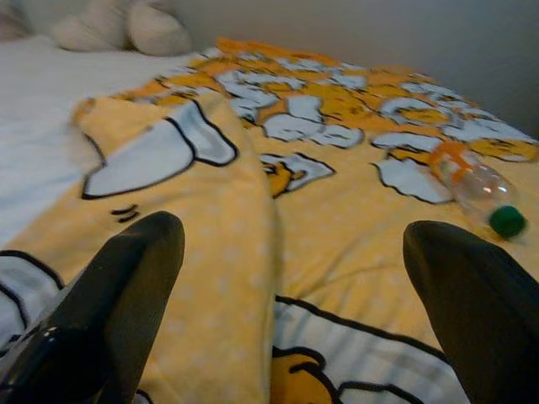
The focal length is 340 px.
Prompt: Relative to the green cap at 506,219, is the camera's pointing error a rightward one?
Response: no

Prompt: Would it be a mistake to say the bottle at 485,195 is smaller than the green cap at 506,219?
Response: yes

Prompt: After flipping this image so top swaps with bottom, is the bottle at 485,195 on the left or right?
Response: right

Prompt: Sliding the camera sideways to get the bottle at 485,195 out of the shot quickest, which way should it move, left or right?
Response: left

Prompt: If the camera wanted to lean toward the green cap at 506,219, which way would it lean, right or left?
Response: right

